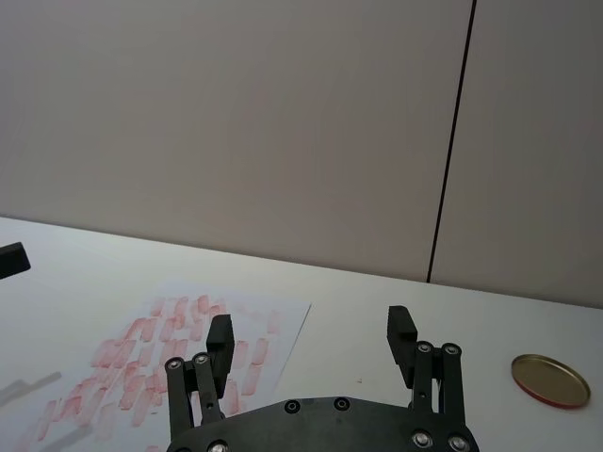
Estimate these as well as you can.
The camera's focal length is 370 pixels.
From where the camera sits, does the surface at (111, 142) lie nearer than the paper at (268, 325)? No
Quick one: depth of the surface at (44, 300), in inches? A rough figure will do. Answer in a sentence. Seen from the camera, the surface at (44, 300) lies at a depth of 18 inches.
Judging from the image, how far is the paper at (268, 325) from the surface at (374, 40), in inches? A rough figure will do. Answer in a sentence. The 3D distance between the paper at (268, 325) and the surface at (374, 40) comes to 14 inches.
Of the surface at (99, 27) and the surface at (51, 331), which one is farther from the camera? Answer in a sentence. Of the surface at (51, 331) and the surface at (99, 27), the camera is farther from the surface at (99, 27).
